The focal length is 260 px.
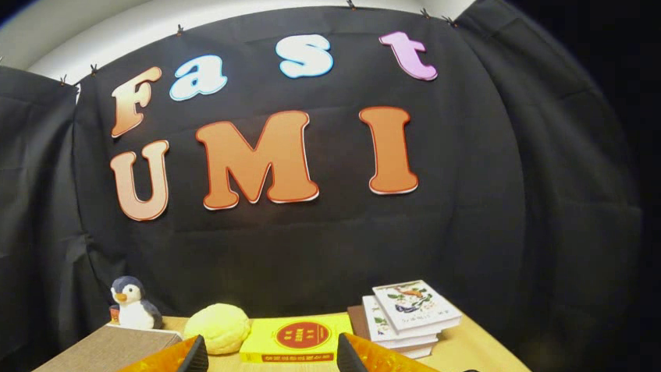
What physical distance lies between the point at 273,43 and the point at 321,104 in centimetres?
35.0

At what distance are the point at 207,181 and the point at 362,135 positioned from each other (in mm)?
502

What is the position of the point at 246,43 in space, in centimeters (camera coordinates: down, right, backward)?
(-63.9, -26.2, -78.9)

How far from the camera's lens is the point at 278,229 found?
733 millimetres

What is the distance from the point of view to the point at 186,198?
726 millimetres

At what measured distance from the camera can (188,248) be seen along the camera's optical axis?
71.5 cm

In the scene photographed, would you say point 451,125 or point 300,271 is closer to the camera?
point 300,271

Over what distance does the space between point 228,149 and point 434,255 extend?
2.468 feet

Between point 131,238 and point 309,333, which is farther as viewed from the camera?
point 131,238

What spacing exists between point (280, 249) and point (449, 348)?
566 mm

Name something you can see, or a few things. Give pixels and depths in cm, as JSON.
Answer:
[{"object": "flat yellow box", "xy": [298, 337], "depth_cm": 46.7}, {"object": "toy penguin", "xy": [132, 303], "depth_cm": 44.9}, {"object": "yellow bun-shaped ball", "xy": [219, 327], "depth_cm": 42.0}]

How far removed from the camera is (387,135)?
2.556ft

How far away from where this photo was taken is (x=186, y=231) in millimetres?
718

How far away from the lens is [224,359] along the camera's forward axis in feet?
1.297

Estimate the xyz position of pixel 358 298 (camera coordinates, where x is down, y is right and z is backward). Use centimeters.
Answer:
(39.2, 10.3, -72.6)

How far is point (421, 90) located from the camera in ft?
2.667

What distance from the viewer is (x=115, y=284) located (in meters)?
0.440
